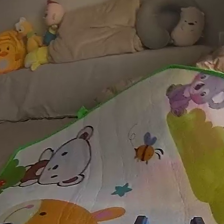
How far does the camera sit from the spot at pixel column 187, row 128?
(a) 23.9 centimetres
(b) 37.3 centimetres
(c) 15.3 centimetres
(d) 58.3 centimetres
d
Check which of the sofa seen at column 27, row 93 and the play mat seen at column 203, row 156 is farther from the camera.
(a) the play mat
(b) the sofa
b
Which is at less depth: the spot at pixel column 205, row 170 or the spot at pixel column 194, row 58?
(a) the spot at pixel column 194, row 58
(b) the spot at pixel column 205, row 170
b
